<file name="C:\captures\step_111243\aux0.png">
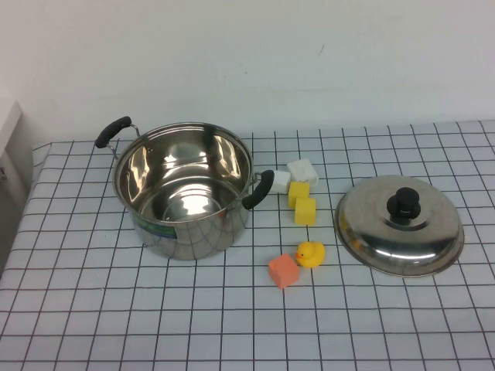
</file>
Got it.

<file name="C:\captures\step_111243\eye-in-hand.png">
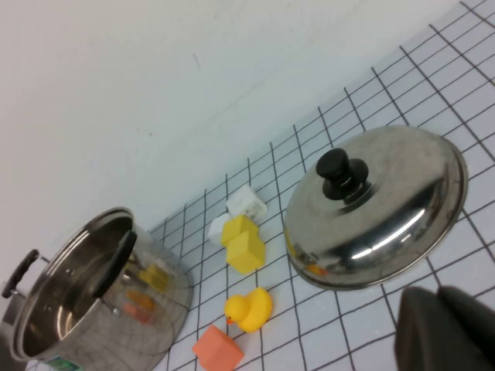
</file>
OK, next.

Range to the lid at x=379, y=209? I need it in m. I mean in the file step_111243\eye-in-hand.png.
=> About 0.462 m.
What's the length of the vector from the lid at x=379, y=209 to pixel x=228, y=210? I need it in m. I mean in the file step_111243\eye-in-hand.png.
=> About 0.304 m.
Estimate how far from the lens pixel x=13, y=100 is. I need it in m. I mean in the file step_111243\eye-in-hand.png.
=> About 0.721 m.
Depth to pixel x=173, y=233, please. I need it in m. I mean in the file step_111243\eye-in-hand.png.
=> About 0.795 m.
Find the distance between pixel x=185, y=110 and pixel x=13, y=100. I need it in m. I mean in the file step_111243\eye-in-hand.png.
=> About 0.259 m.
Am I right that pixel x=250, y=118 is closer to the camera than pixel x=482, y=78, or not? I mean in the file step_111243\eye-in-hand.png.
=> No.
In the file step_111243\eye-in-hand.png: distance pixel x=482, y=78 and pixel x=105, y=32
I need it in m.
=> About 0.499 m.
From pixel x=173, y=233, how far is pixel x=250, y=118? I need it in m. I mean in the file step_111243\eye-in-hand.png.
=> About 0.232 m.
